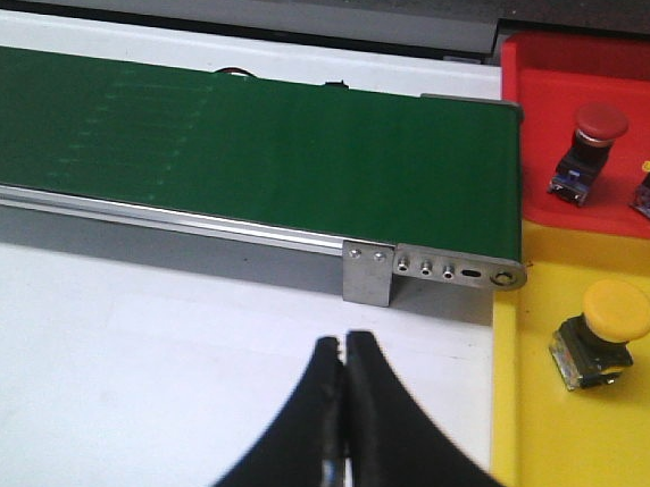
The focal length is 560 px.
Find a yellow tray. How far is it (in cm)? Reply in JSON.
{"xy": [622, 445], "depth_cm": 33.2}
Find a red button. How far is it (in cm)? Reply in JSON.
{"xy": [599, 119], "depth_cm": 40.5}
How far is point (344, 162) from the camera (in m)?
0.393
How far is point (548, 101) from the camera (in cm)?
54.0
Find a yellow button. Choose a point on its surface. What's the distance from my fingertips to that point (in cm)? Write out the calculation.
Where the fingertips would meet: pixel (353, 378), depth ≈ 11.7 cm
Yellow button: pixel (617, 309), depth ≈ 30.5 cm
Forward = object depth − fingertip depth = 30.5 − 11.7 = 18.8 cm
Right of the fingertips ≈ 14.7 cm
Down from the fingertips ≈ 1.4 cm
Total distance = √(forward² + right² + down²) = √(18.8² + 14.7² + 1.4²) = 23.9 cm
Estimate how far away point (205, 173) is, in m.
0.387
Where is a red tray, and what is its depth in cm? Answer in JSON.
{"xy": [553, 73], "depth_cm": 56.7}
